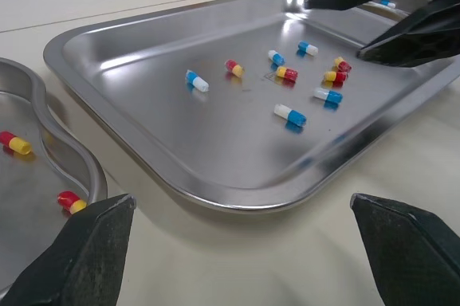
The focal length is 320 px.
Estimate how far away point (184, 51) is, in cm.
27.3
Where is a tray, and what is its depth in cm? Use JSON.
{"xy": [198, 138], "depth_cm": 18.9}
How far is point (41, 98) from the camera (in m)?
0.165
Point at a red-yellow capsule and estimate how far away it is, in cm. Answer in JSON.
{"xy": [6, 138], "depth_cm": 16.2}
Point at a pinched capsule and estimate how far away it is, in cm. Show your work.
Location: (286, 73)
Endpoints: (276, 70), (297, 76)
Size in pixels = √((297 − 276)² + (76 − 70)²) = 22 px
Actual size ≈ 1.8 cm
Depth = focal length × actual size ÷ size in pixels = 320 × 1.8 ÷ 22 = 26.2 cm
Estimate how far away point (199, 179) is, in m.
0.132
